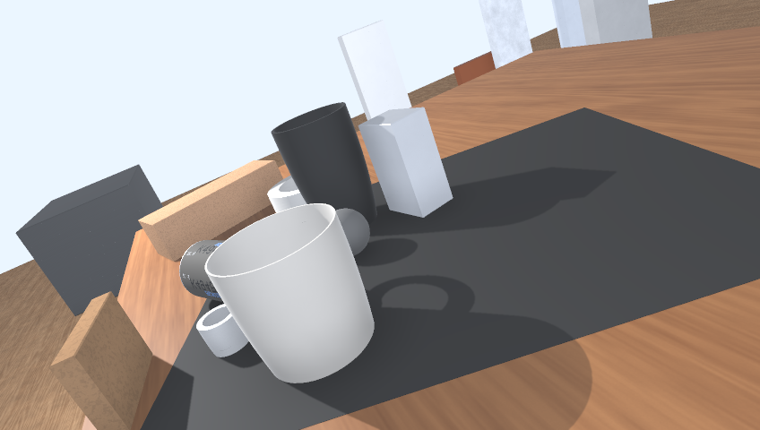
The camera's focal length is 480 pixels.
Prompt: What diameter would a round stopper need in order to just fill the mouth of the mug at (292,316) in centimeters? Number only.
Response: 8.2

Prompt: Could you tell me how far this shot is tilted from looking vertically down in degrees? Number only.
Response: 68

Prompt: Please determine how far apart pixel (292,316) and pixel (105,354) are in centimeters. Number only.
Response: 14.8

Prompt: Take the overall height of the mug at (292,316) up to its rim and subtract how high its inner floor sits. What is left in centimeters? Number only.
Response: 8.1

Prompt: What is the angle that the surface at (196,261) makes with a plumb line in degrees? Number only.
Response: 52

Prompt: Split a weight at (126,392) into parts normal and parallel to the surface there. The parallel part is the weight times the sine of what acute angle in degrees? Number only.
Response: 90

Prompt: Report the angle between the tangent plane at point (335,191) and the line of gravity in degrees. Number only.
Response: 5

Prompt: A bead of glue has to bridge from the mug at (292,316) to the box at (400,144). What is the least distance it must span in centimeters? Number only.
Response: 9.2

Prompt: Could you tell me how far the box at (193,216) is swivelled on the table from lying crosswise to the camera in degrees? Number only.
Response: 43

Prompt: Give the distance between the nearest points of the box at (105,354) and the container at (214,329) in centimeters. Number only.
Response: 5.3

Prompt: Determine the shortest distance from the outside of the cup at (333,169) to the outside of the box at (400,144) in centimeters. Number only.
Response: 0.4

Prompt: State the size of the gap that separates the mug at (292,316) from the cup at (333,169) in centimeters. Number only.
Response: 7.9

